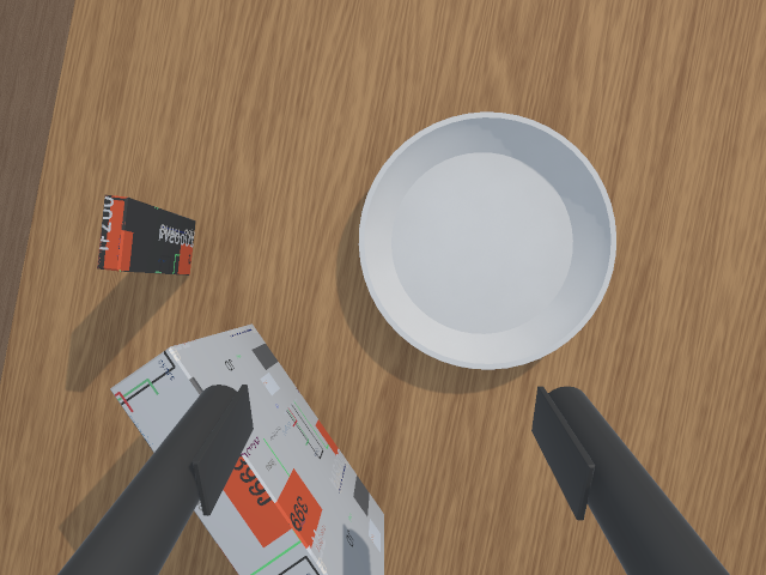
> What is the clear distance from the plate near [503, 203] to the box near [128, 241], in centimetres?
9.7 centimetres
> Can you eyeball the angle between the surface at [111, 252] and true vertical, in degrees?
90 degrees
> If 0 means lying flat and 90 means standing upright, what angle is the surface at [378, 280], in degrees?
40 degrees
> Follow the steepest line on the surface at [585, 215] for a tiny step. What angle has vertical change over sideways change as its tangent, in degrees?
36 degrees
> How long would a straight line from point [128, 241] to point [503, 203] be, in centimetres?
19.1 centimetres
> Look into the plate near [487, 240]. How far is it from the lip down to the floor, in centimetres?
1.2 centimetres
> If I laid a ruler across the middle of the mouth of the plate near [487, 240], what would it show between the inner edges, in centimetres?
13.4 centimetres
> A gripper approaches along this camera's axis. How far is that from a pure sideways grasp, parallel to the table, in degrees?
90 degrees
